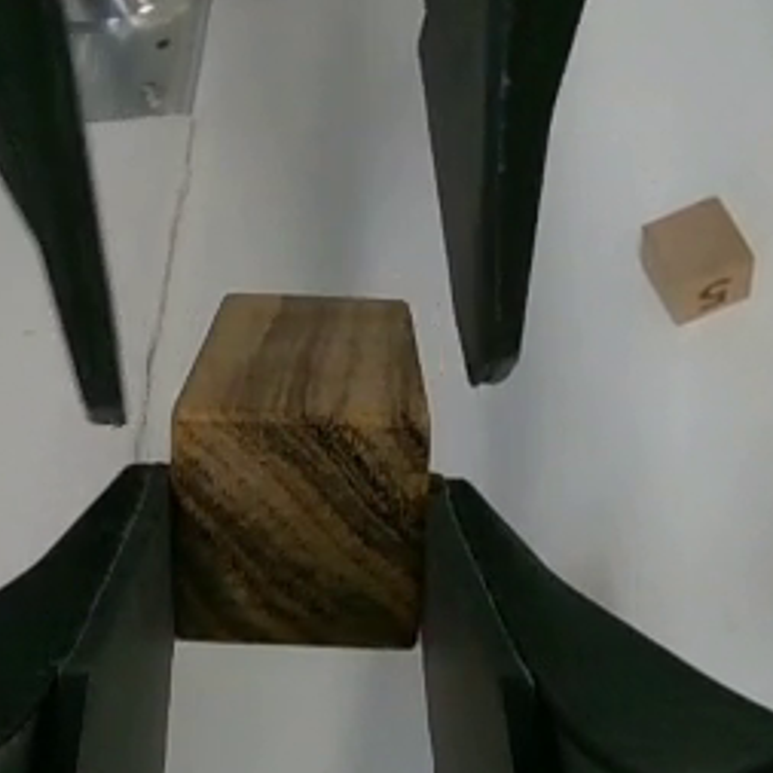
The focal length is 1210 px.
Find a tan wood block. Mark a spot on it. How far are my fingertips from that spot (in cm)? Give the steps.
Where the fingertips would meet: pixel (293, 516), depth: about 14.9 cm
Tan wood block: pixel (304, 404), depth: about 13.8 cm
Forward = object depth - fingertip depth = 13.8 - 14.9 = -1.1 cm
Right of the fingertips: about 0.1 cm
Down from the fingertips: about -1.4 cm
Total distance = sqrt(forward^2 + right^2 + down^2) = sqrt((-1.1)^2 + 0.1^2 + (-1.4)^2) = 1.8 cm
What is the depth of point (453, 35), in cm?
17.8
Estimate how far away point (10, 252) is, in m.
0.534
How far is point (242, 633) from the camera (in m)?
0.143
